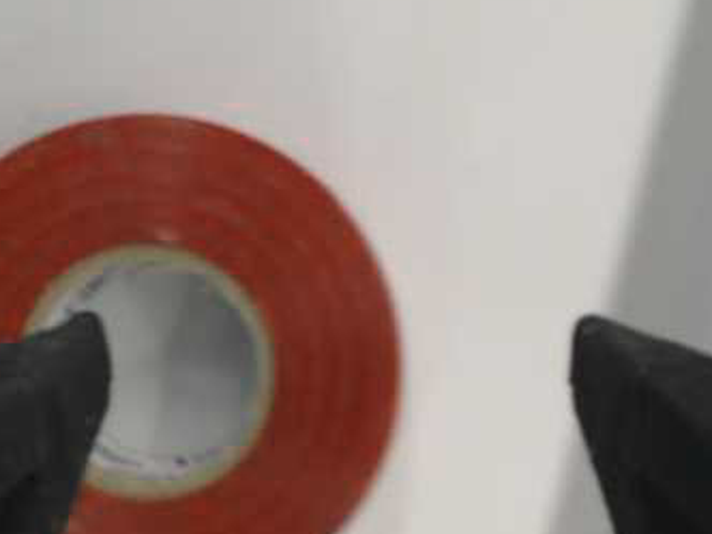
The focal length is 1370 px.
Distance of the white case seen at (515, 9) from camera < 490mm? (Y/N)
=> Y
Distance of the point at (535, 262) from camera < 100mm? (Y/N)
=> N
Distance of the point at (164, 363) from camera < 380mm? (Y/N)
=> Y
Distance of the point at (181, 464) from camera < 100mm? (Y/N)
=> N
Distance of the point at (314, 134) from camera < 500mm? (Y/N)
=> Y
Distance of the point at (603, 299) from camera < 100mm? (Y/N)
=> N
